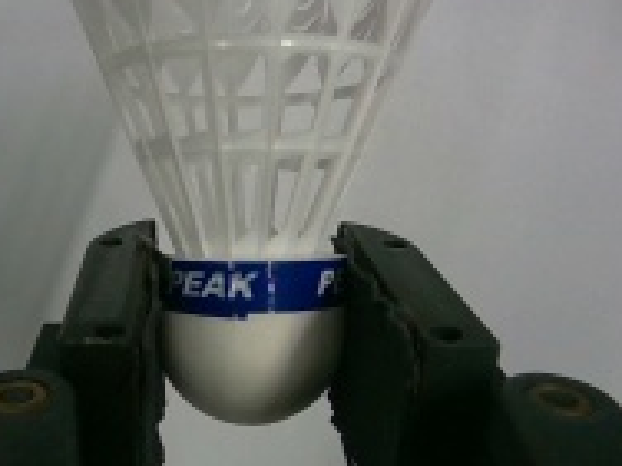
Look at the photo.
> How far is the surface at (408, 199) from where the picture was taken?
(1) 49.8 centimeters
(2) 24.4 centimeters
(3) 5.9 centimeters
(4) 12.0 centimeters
(2)
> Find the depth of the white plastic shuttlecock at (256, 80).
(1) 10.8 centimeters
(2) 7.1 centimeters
(2)
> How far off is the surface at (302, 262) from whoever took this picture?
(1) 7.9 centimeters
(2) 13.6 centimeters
(1)
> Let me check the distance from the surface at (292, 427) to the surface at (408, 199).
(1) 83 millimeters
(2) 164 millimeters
(1)
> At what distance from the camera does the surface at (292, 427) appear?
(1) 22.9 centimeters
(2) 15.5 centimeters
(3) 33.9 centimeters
(1)
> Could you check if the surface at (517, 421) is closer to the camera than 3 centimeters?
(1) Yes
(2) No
(2)
